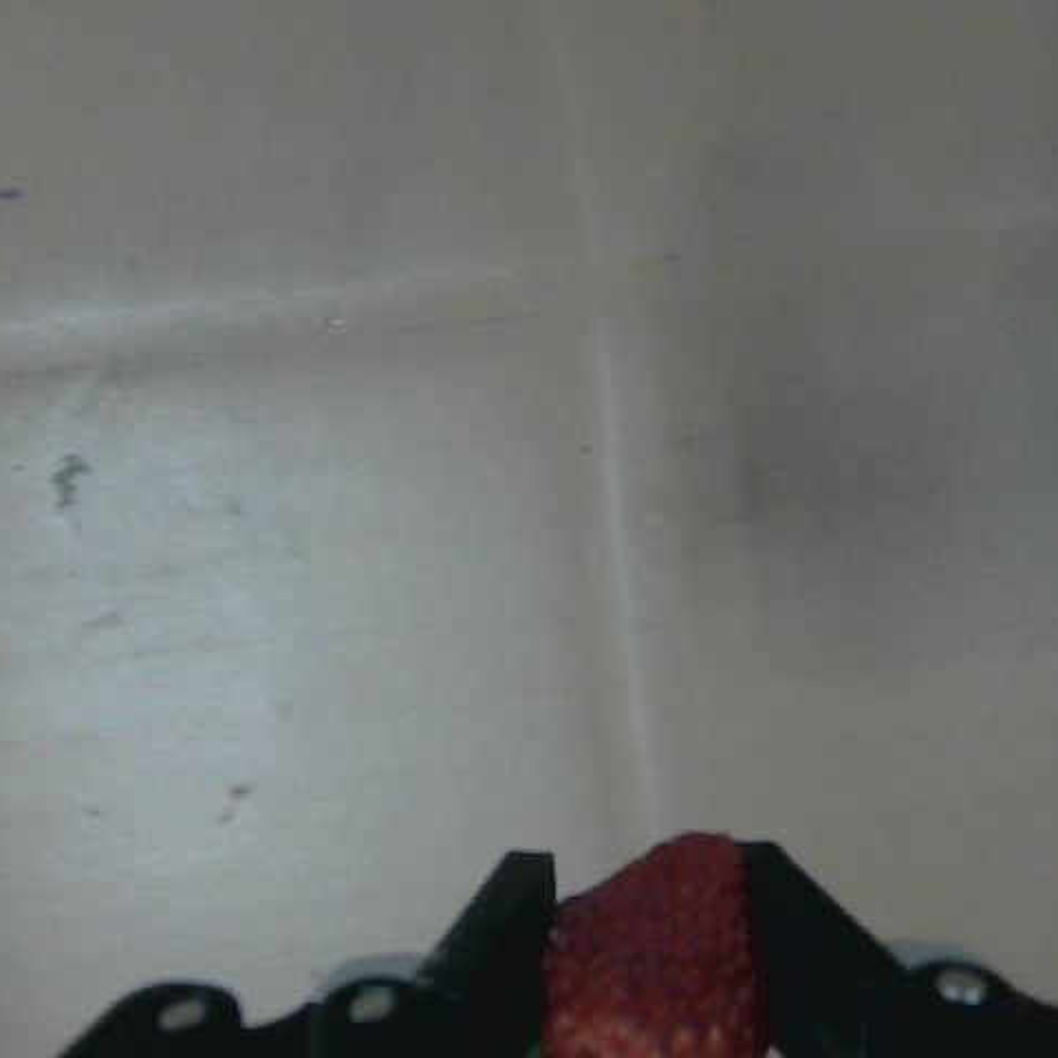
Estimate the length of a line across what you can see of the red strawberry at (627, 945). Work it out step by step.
True size: about 2.4 cm
Edge pixels: (549, 945), (748, 945)
Size in the image = 748 - 549 = 199 px
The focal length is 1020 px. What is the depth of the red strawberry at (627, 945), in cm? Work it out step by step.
Depth = focal length * true size / size in the image = 1020 * 2.4 / 199 = 12.3 cm
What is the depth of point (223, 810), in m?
0.24
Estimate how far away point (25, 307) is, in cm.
21.2
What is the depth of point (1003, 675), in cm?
22.5
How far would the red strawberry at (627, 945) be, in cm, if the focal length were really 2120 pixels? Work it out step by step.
Depth = focal length * true size / size in the image = 2120 * 2.4 / 199 = 25.6 cm
